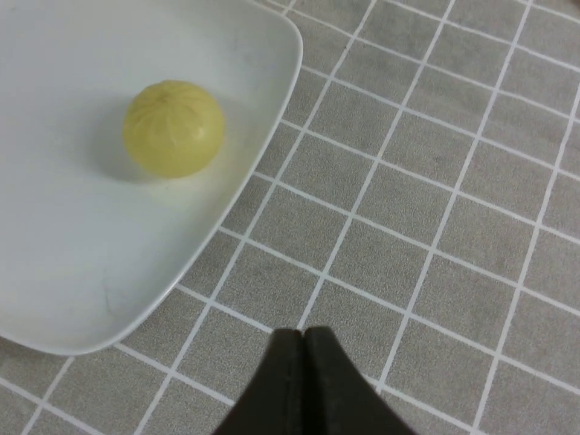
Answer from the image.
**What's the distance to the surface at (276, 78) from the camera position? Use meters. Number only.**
0.335

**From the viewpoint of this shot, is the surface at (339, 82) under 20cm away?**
Nope

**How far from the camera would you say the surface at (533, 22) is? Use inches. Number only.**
15.2

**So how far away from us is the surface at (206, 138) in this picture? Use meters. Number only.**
0.295

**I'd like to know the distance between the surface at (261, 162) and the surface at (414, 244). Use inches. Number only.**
4.0

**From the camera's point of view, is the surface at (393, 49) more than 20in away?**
Nope

